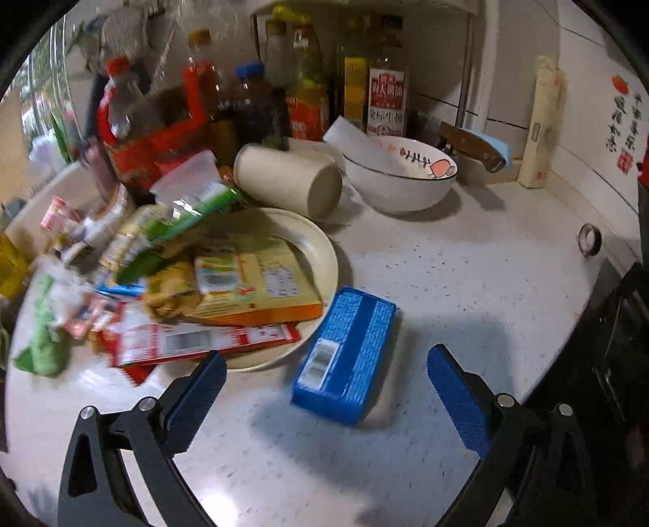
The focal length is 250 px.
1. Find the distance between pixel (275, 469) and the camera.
115 millimetres
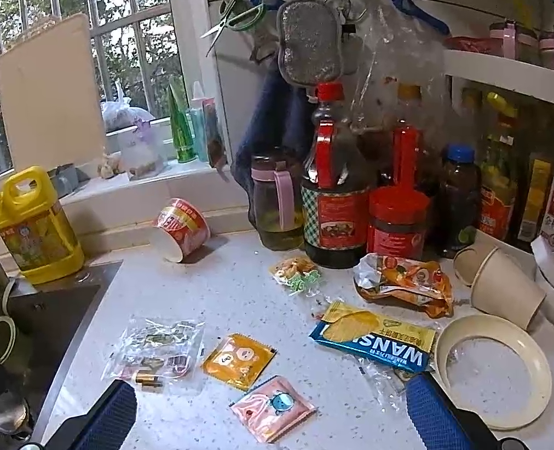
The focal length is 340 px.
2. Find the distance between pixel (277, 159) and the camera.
484 millimetres
